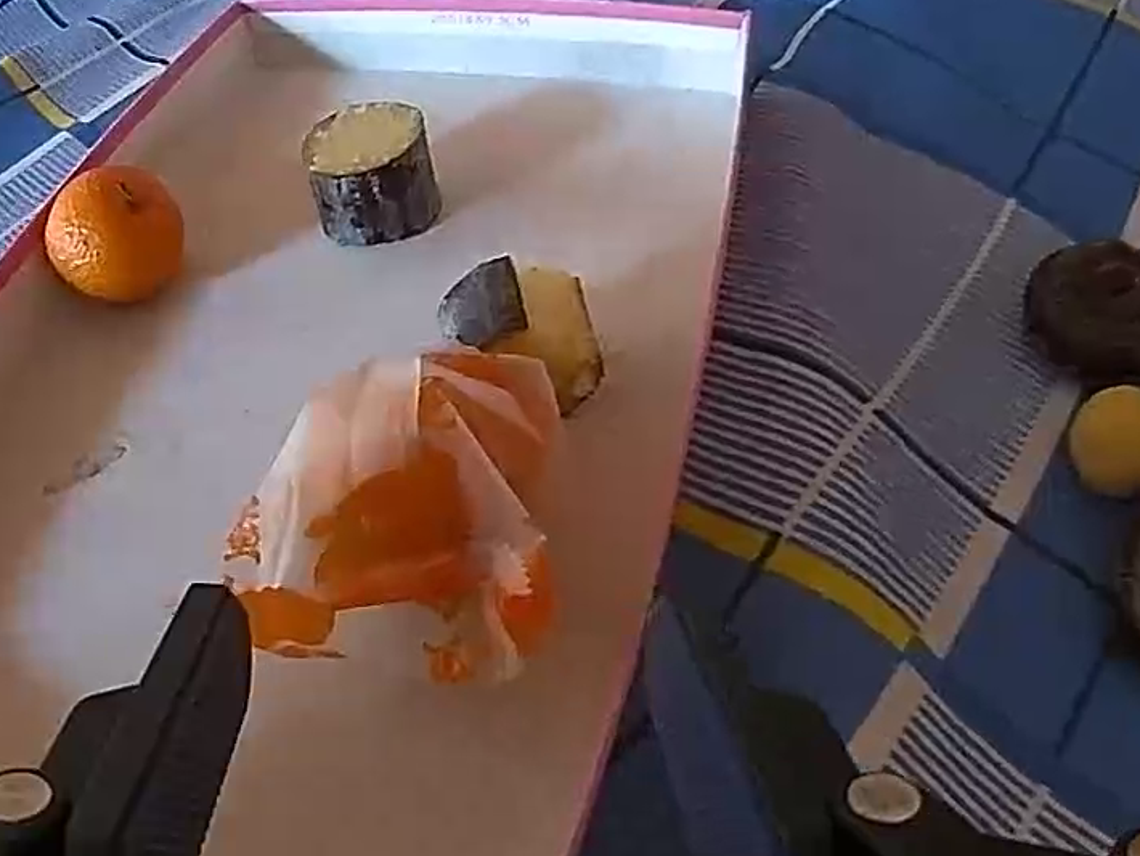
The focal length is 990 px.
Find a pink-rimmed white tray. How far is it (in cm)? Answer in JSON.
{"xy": [148, 508], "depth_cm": 22.9}
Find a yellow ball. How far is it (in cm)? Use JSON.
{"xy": [1123, 439], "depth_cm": 18.8}
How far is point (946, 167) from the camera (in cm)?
27.4
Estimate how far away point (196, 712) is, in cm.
9.1
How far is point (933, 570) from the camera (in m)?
0.186
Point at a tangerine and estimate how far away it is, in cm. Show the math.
Location: (116, 235)
Edges: (113, 164), (113, 304)
Apparent span = 304 - 164 = 140 px
Actual span ≈ 3.9 cm
Distance from the camera = focal length · actual span / apparent span = 990 · 3.9 / 140 = 27.6 cm
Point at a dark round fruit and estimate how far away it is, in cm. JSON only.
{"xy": [1103, 310], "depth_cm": 20.8}
